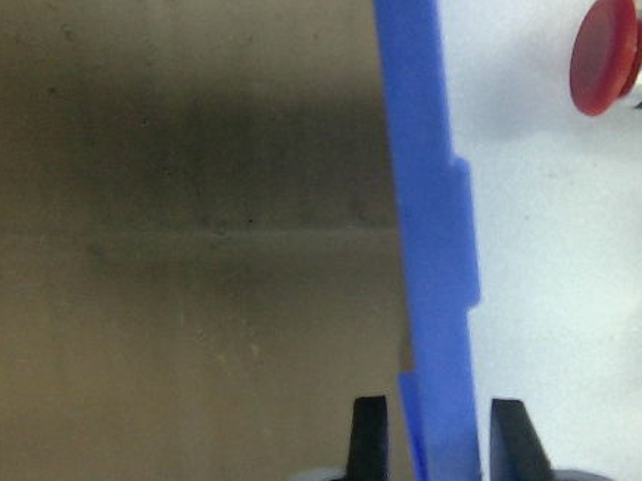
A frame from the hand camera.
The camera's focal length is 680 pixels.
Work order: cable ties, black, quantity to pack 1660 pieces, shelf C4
Operator: In this picture, how far from the camera is the surface at [249, 439]? Use cm.
Robot: 28.6
Operator: For this image, determine the depth of the spot at [418, 239]. Use cm.
Robot: 14.2
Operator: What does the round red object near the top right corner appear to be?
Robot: It looks like a red mushroom-style push button, partly cut off by the edge of the photo.
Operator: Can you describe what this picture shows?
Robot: A long blue strip runs down between two dark gripper fingers, with a brownish surface on the left, and a pale surface with a round red button-like object on the right.
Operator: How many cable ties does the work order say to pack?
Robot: The work order says to pack 1660 pieces.
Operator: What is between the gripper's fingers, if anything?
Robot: A long, flat blue piece
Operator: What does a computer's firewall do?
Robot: Filters network traffic to block unwanted connections
